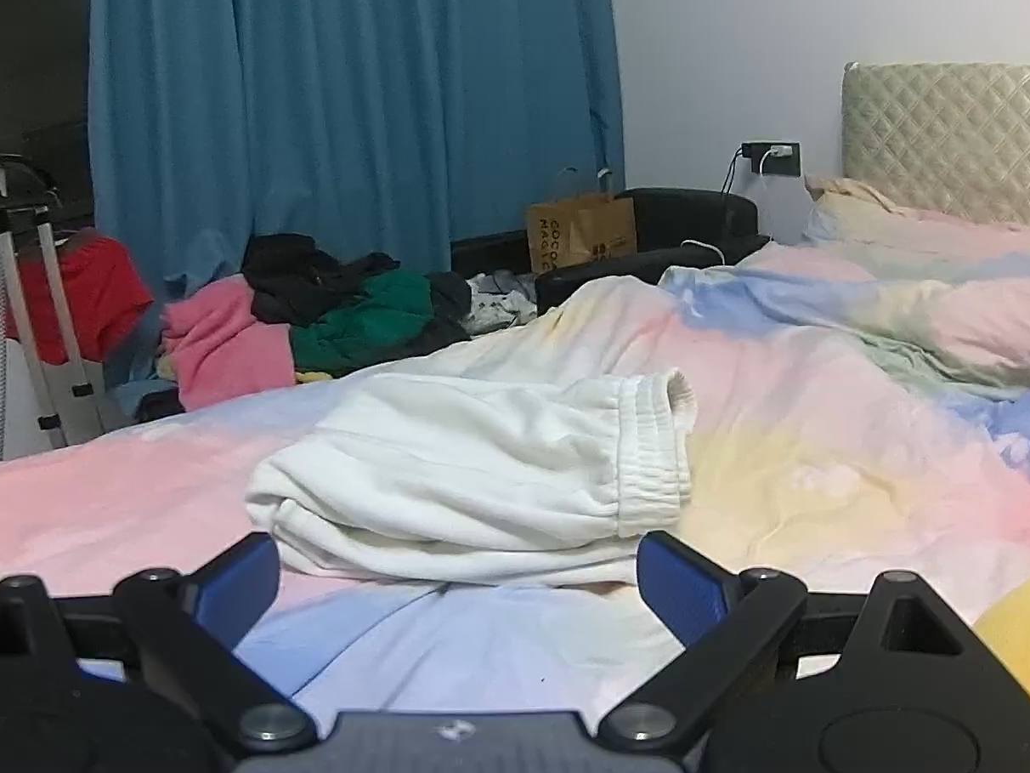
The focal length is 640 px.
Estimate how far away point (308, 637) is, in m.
0.380
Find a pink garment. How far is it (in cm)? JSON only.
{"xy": [224, 355], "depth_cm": 146.9}
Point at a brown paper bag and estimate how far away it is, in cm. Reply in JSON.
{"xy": [592, 224], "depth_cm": 171.3}
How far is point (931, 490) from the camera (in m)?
0.443
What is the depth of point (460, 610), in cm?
39.8
